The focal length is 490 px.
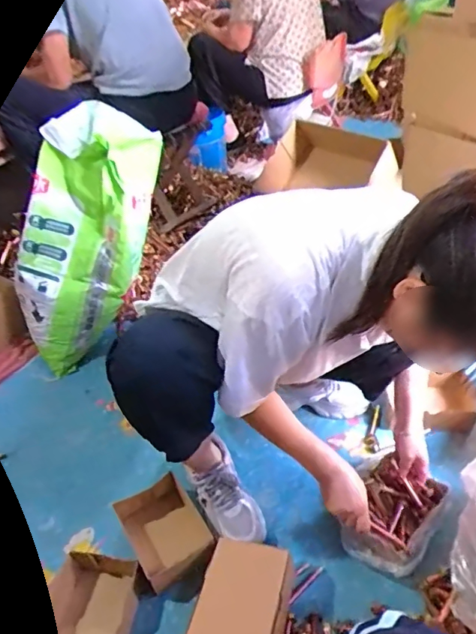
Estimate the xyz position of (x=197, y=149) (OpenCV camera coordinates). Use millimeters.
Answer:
(-157, -643, 1889)

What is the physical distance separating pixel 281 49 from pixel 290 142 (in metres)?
0.321

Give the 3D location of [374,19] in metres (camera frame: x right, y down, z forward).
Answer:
(0.648, -1.418, 2.342)

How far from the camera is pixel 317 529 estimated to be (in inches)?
35.32

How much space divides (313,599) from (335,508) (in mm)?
173

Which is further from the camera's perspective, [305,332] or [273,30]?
[273,30]

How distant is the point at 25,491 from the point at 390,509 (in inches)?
27.88

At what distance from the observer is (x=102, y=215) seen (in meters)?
1.192

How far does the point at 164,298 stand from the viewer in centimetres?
86.7

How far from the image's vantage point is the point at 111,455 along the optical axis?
3.415ft

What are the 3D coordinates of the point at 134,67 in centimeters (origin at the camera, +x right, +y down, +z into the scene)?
(-26.9, -64.5, 127.5)

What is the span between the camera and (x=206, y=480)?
0.876 meters

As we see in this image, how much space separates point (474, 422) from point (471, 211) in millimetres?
611

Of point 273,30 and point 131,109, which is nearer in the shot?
point 131,109

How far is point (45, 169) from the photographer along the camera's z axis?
119.8 centimetres

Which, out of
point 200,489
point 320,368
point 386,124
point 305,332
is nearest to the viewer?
point 305,332

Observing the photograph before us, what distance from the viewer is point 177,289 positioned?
837mm

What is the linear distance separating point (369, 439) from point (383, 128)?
5.339ft

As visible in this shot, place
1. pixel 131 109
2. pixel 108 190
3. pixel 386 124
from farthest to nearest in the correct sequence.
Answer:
pixel 386 124 → pixel 131 109 → pixel 108 190

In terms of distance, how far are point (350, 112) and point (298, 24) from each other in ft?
2.424

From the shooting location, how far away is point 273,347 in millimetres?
657

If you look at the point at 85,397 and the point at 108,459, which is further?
the point at 85,397

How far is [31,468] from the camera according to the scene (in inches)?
40.00
